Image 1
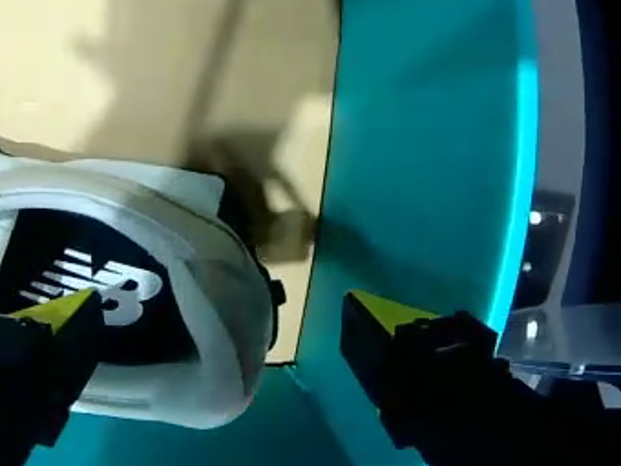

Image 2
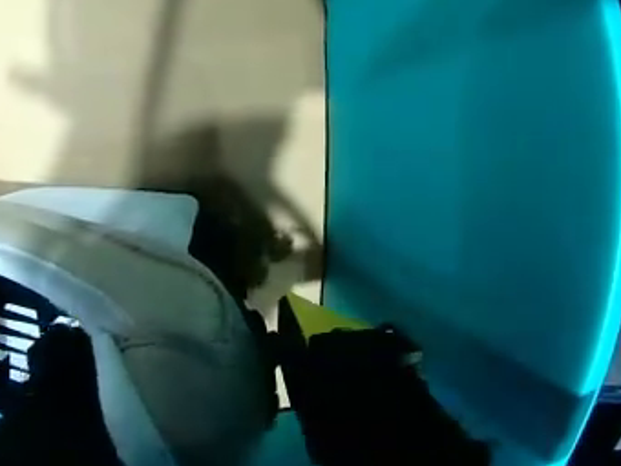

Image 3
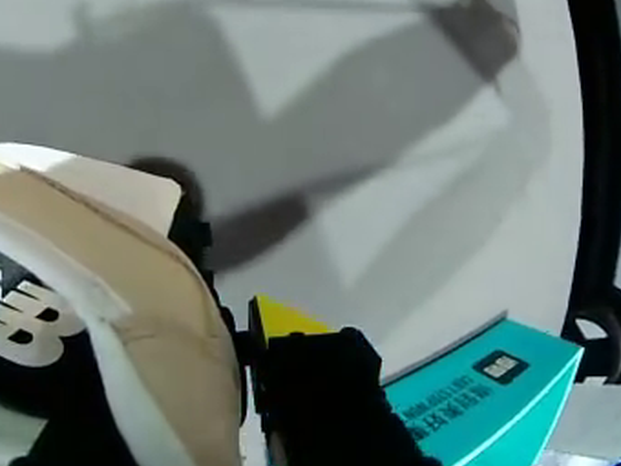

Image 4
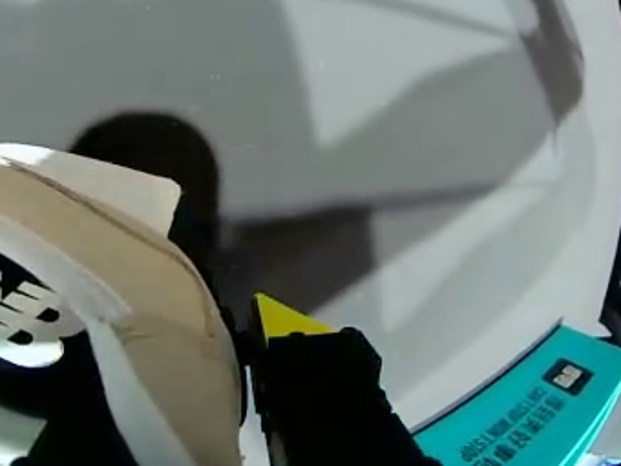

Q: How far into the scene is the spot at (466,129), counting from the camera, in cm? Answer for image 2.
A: 8.8 centimetres
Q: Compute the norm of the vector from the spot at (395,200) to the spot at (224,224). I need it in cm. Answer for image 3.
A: 16.2 centimetres
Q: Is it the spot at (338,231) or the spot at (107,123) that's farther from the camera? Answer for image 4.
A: The spot at (338,231)
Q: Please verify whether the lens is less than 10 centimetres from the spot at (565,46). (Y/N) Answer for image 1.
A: N
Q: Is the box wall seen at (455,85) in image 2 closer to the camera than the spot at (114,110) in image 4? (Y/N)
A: Y
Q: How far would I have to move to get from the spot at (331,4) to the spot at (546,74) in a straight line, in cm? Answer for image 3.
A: 39.6 centimetres
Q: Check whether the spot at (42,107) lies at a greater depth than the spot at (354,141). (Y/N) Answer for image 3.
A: N
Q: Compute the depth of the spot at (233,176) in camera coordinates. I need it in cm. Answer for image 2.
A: 16.0 centimetres
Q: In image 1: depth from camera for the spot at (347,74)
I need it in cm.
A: 19.4 centimetres
